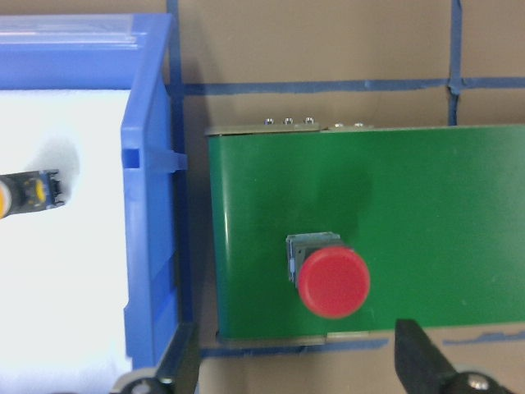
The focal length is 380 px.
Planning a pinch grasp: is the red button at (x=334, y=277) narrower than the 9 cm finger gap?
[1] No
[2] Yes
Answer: [2] Yes
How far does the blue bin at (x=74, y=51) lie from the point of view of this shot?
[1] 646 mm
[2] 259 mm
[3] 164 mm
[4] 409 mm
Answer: [2] 259 mm
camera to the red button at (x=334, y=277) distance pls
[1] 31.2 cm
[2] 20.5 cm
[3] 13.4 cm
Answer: [2] 20.5 cm
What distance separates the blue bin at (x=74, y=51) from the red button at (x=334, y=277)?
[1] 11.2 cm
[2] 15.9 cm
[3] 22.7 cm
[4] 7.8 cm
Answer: [3] 22.7 cm
